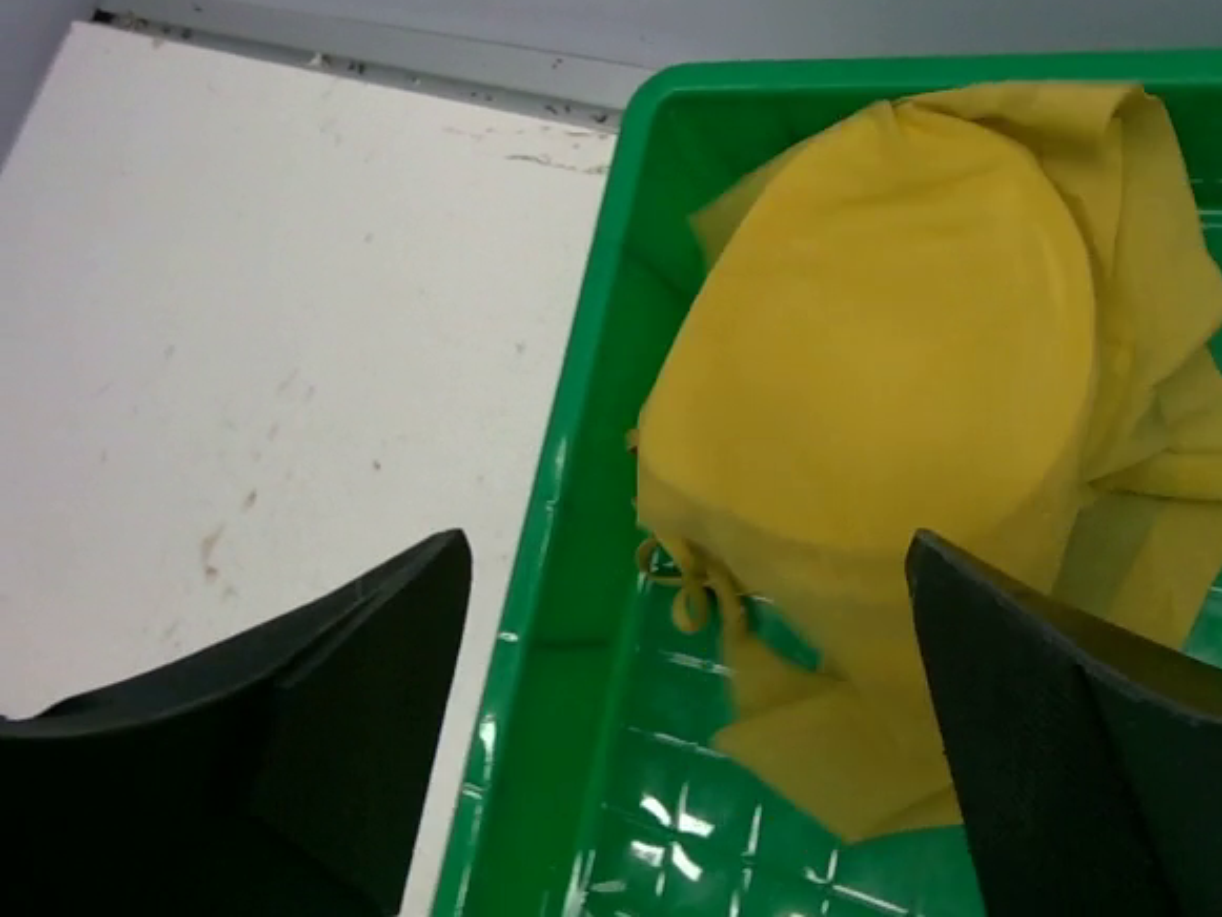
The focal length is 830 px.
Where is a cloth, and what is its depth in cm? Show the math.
Position in the image: (960, 306)
Opposite edges: (665, 547), (1212, 361)
Apparent size = √((1212 − 665)² + (547 − 361)²) = 578 px
Actual size ≈ 16.3 cm
Distance from the camera = focal length × actual size ÷ apparent size = 830 × 16.3 ÷ 578 = 23.4 cm
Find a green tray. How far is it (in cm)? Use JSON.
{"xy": [600, 810], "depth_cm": 27.6}
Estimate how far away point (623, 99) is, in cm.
34.7
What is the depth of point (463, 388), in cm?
34.1
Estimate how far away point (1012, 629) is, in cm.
9.8
